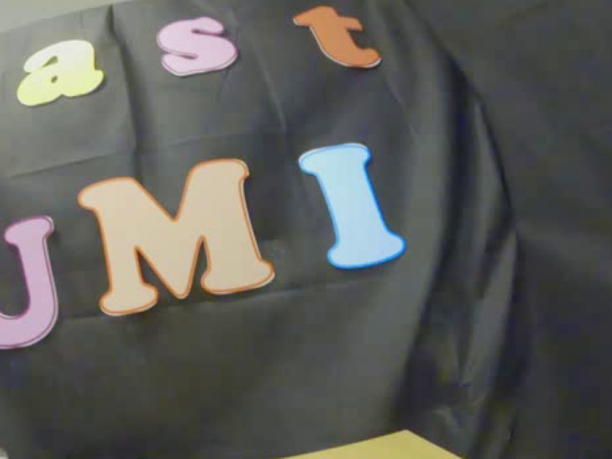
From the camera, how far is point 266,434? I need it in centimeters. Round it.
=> 75 cm
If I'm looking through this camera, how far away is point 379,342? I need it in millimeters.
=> 821 mm
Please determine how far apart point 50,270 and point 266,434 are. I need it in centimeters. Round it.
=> 58 cm
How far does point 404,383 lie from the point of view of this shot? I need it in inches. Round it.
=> 32 in
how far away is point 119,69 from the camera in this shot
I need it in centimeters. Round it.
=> 92 cm
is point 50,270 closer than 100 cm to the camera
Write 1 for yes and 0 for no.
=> 1
